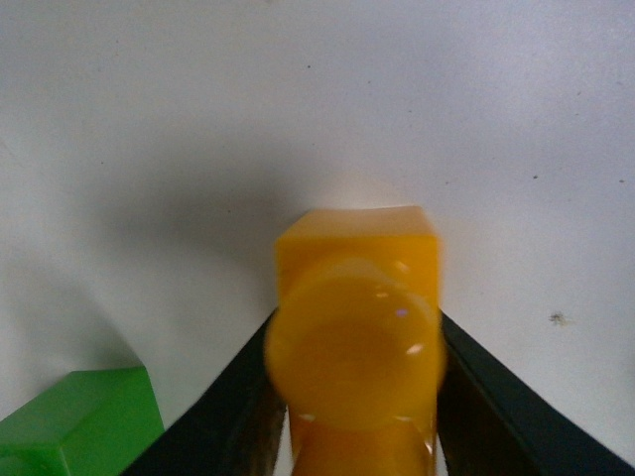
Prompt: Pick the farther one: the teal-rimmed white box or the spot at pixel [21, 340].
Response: No teal-rimmed white box visible.

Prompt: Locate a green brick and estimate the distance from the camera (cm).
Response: [80, 421], 10.5 centimetres

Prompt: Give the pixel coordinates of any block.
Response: [357, 338]

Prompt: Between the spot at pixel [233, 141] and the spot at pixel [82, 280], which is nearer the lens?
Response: spot at pixel [233, 141]

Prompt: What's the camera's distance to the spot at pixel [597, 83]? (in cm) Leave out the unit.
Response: 9.0

